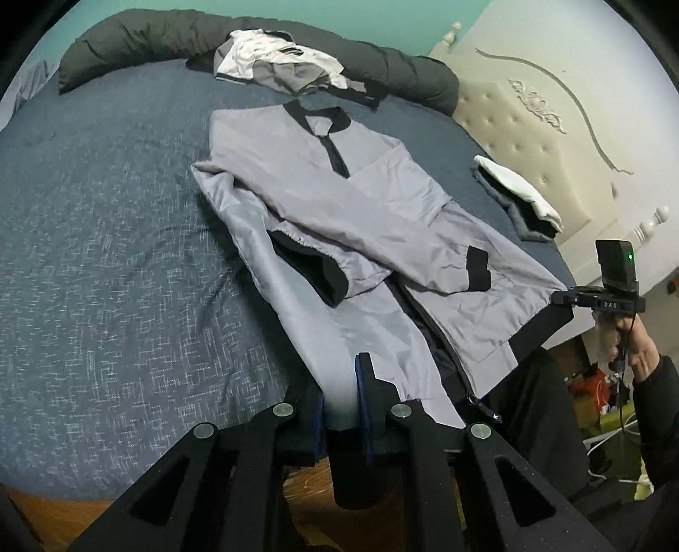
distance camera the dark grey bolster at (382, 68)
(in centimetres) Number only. 79.0
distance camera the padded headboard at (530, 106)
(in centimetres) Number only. 68.5
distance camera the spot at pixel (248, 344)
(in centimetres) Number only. 24.7
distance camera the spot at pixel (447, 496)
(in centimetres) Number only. 4.3
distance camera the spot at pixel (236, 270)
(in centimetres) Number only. 28.2
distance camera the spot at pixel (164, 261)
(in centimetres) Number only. 25.0
